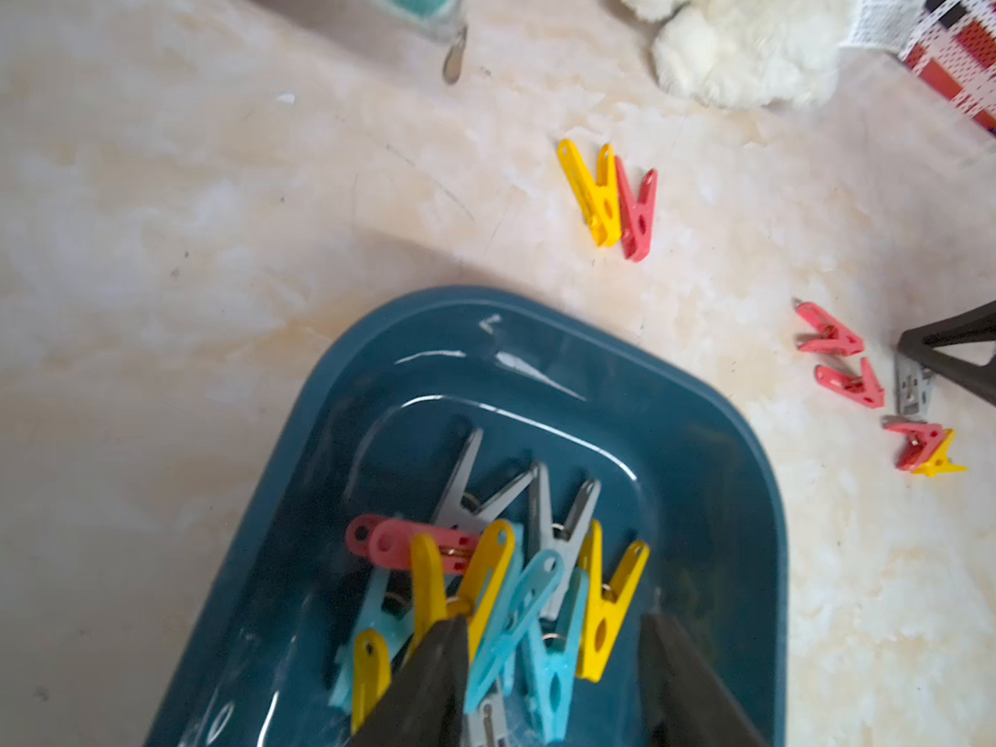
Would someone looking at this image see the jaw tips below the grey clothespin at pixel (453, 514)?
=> yep
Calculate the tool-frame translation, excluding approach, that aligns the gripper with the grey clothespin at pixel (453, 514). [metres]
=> left: 0.035 / down: 0.023
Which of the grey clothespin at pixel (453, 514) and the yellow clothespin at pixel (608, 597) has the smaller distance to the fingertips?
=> grey clothespin
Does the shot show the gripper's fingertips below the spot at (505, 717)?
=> nope
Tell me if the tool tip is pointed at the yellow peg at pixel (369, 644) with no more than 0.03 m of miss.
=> nope
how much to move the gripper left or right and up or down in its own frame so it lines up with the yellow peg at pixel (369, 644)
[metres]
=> left: 0.055 / down: 0.037
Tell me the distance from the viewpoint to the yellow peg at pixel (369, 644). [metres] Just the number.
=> 0.134
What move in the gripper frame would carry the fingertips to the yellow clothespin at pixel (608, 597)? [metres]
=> right: 0.024 / down: 0.069 / forward: 0.067
